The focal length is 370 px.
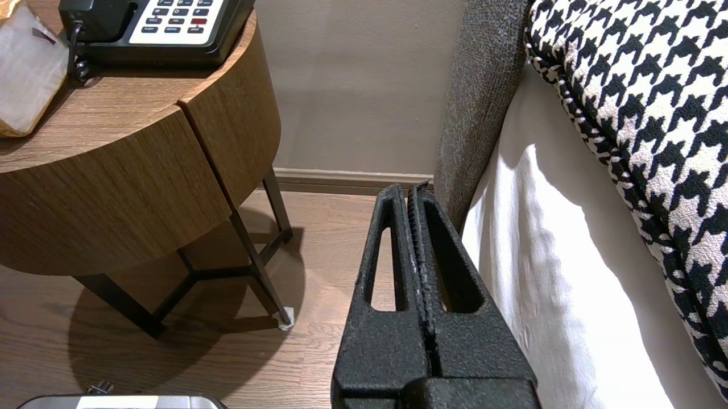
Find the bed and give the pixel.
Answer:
[545, 272]

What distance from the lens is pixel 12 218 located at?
301 millimetres

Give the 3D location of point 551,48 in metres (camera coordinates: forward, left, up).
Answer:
(0.280, -0.143, 0.123)

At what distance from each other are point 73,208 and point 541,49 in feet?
1.350

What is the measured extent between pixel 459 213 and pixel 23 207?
1.516 ft

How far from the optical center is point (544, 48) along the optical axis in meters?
0.288

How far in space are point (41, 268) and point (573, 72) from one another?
503 millimetres

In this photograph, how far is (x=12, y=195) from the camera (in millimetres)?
284

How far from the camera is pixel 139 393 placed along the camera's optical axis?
2.244 ft

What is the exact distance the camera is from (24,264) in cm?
35.0

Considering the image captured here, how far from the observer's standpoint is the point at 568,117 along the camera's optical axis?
0.985ft

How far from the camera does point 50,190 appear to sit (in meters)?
0.289

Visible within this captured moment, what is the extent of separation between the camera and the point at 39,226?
31.2 centimetres

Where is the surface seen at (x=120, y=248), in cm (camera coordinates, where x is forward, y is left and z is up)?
(35.8, 24.4, -4.2)
